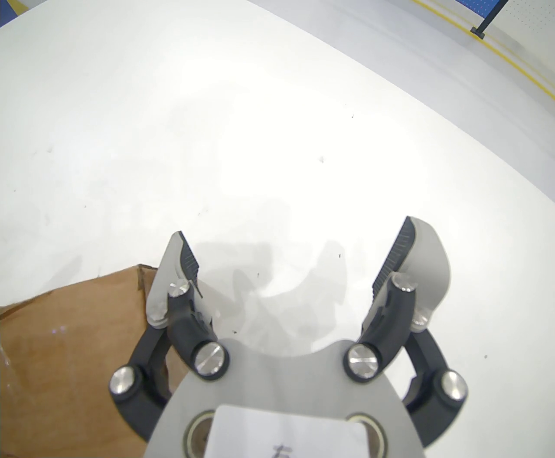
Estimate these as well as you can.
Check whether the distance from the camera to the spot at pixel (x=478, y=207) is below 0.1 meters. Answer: No
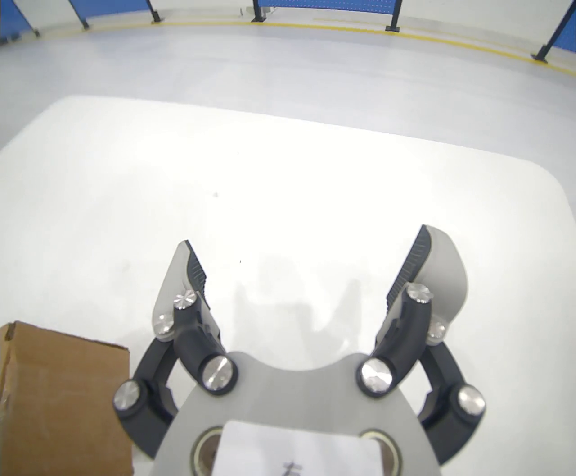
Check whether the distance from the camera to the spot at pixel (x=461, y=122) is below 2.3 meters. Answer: Yes
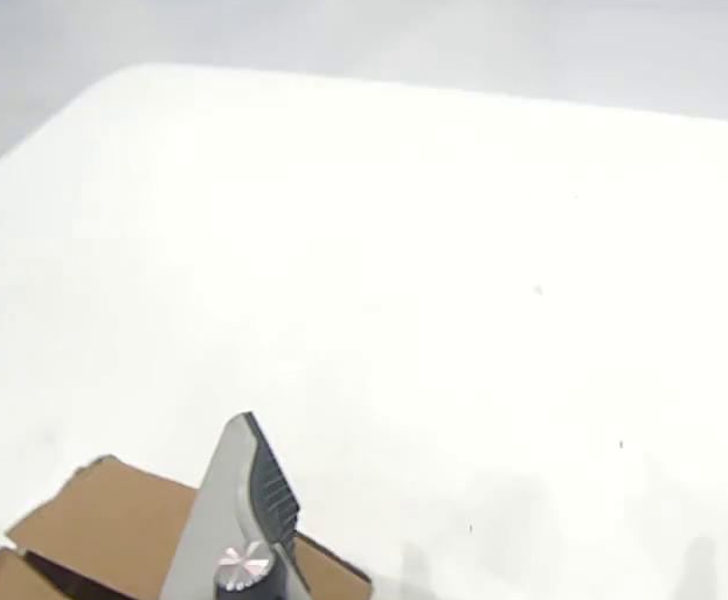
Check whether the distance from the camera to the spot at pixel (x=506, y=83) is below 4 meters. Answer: Yes
